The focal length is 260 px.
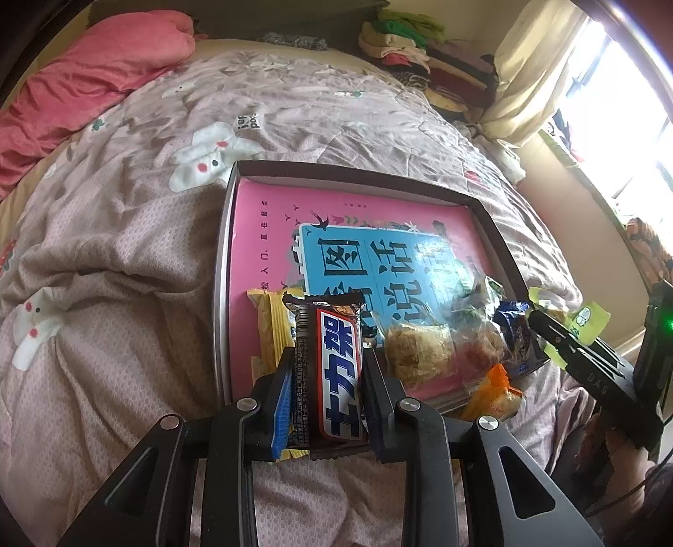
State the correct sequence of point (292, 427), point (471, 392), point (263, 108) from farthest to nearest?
point (263, 108), point (471, 392), point (292, 427)

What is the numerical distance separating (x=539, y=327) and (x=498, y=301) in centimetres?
5.2

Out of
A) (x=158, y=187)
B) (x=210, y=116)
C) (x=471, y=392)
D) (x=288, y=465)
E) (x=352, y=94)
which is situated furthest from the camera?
(x=352, y=94)

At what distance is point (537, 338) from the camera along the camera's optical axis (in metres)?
0.19

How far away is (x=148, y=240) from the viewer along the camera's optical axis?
150 mm

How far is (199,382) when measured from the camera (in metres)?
0.14

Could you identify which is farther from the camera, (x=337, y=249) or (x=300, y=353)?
(x=337, y=249)

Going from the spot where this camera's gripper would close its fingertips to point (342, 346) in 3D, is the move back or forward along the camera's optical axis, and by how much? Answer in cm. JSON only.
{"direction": "back", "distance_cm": 2.4}

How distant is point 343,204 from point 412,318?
0.13m

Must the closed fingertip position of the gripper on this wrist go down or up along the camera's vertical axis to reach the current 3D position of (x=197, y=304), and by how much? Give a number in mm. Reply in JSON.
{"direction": "up", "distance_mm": 24}

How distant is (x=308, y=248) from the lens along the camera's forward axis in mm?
216

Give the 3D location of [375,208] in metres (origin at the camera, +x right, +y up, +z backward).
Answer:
(0.046, 0.084, -0.263)

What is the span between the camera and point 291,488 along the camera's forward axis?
11.9 cm

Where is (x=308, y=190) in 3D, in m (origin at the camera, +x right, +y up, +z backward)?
(-0.024, 0.098, -0.248)

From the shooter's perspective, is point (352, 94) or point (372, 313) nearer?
point (372, 313)

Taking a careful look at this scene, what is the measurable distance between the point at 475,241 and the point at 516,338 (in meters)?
0.14

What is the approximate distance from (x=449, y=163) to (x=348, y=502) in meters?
0.52

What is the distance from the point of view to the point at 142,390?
0.11 meters

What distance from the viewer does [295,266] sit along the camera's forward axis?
0.20 m

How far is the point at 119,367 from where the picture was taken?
0.382 feet

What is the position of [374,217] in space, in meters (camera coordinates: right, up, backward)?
(0.043, 0.072, -0.256)

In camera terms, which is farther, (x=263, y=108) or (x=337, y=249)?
(x=263, y=108)

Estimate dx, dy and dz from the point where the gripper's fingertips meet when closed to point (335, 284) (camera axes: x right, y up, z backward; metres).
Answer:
(0.003, 0.038, -0.075)

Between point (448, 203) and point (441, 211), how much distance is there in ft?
0.06

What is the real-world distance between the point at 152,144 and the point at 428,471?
383 mm

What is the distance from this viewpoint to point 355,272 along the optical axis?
8.52 inches

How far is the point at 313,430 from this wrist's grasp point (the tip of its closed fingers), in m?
0.04
